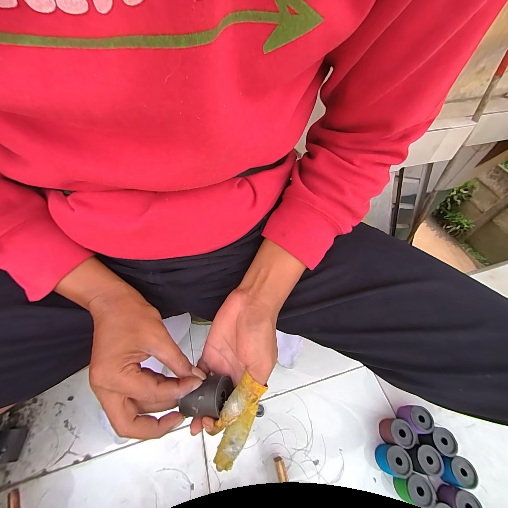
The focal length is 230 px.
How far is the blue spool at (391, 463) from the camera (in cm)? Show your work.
Edge pixels: (375, 460), (411, 460)
Physical size: about 6.8 cm
Size in pixels = 411 - 375 = 36 px
Depth = focal length * physical size / size in pixels = 230 * 6.8 / 36 = 43.4 cm
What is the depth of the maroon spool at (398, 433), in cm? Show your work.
Edge pixels: (378, 427), (417, 439)
Physical size: about 8.1 cm
Size in pixels = sqrt((417 - 378)^2 + (439 - 427)^2) = 41 px
Depth = focal length * physical size / size in pixels = 230 * 8.1 / 41 = 45.4 cm
